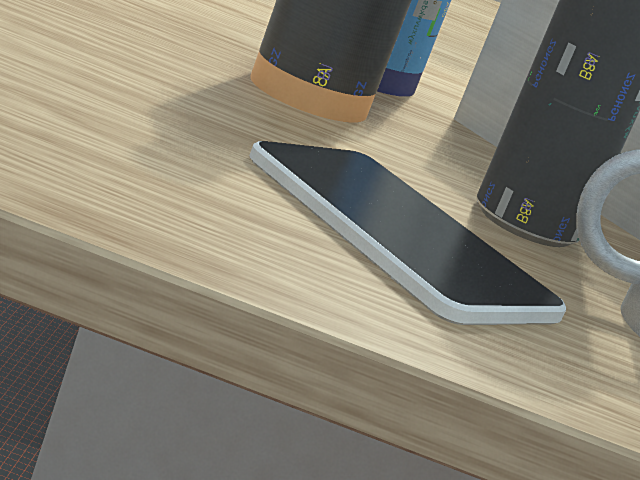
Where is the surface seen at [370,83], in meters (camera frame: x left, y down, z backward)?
(-0.026, -0.081, -0.680)

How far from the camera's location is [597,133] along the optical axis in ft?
1.914

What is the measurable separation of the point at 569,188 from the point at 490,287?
0.352ft

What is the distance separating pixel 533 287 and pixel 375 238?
0.221ft

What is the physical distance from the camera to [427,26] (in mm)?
760

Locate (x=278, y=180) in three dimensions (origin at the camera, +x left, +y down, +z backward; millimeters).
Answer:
(17, -25, -552)

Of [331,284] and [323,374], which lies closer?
[323,374]

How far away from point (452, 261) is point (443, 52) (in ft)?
1.486

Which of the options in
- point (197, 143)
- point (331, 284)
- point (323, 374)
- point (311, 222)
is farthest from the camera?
point (197, 143)

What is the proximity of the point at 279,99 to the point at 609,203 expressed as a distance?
180mm

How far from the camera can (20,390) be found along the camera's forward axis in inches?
77.66

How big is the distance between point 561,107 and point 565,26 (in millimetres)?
35

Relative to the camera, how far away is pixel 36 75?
22.61 inches

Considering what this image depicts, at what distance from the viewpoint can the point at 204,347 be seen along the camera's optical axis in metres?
0.439

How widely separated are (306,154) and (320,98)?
98 millimetres

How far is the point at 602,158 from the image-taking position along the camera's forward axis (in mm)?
591

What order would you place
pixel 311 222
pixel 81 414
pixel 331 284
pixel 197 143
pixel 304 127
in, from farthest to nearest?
pixel 81 414, pixel 304 127, pixel 197 143, pixel 311 222, pixel 331 284

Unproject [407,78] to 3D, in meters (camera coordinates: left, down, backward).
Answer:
(-0.051, -0.095, -0.772)

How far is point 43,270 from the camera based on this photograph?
0.437 metres

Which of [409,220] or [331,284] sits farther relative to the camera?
[409,220]

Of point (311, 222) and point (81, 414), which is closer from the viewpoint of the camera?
point (311, 222)

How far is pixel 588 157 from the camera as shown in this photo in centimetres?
58.8

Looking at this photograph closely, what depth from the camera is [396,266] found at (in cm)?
49.7
